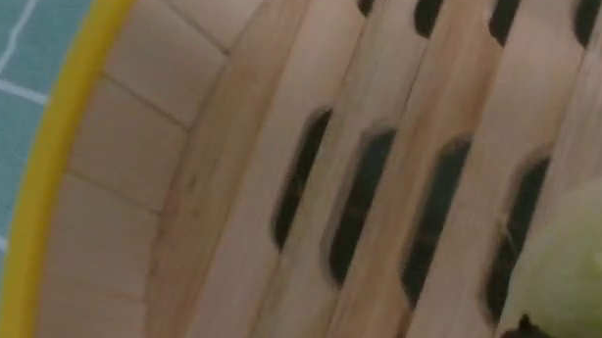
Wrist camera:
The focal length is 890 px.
> The surface at (377, 242) is how far from the camera (centimetres)? Round it.
About 17 cm
> Estimate how far from the lens the surface at (353, 313) is. [centimetres] Round it.
About 17 cm
> Please determine how far apart the surface at (381, 272) and the surface at (353, 313) are. [centimetres] Round it.
About 1 cm
> Please report the distance between the lens and the surface at (555, 96). [centimetres] Round it.
About 17 cm
> What distance is the surface at (590, 102) from the camera at (centimetres)? Round it.
About 16 cm
> Please report the distance between the lens and the surface at (116, 16). [centimetres] Round it.
About 17 cm
> Would you say the surface at (381, 272) sits under 30 cm away from the camera?
Yes
